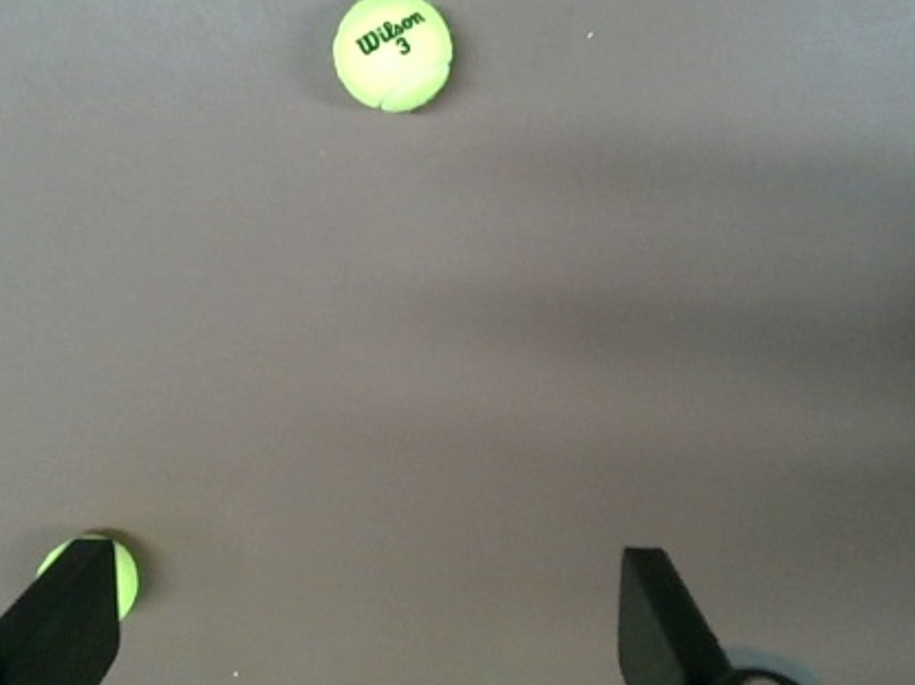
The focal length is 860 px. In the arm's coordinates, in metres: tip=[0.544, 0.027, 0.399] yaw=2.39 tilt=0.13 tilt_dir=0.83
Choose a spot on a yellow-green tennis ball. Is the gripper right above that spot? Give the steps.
Yellow-green tennis ball: at (395, 36)
Where the gripper would land: (407, 231)
Error right in the picture ≈ -0.003 m
Error up in the picture ≈ 0.122 m
Picture right, in the arm's axes = (cos(yaw), sin(yaw)) = (cos(2.39), sin(2.39)) = (-0.731, 0.683)
Picture up, in the arm's axes = (-sin(yaw), cos(yaw)) = (-0.683, -0.731)
Move = error right · picture right + error up · picture up = -0.003 · (-0.731, 0.683) + 0.122 · (-0.683, -0.731) = (-0.081, -0.091) m
Goal = tip + move = (0.544, 0.027) + (-0.081, -0.091) = (0.463, -0.064) m
Length of the move = √((-0.081)² + (-0.091)²) = 0.122 m
Lined up (within 0.02 m)? 0.122 ≥ 0.02, so no
